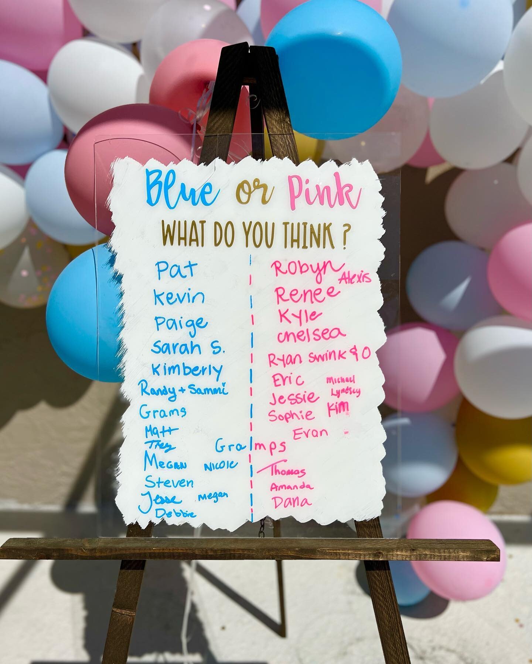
Question: Depth to the pink balloon at <116, 143>, please.
[A] 0.66 m
[B] 1.19 m
Answer: [B] 1.19 m

Question: Which of the white balloon at <477, 125> and the acrylic sign at <250, 341> is at the front, depth-wise?
[A] the acrylic sign
[B] the white balloon
Answer: [A] the acrylic sign

Question: Compute the depth of the blue balloon at <87, 316> in camera coordinates.
[A] 1.26 m
[B] 0.61 m
Answer: [A] 1.26 m

Question: What's the distance to the point at <135, 512> from the camera position?
[A] 1.22 m
[B] 0.56 m
[C] 0.26 m
[D] 2.65 m
Answer: [A] 1.22 m

Question: From this vantage point, how far off is the point at <170, 163>?
[A] 1.17 m
[B] 0.77 m
[C] 1.76 m
Answer: [A] 1.17 m

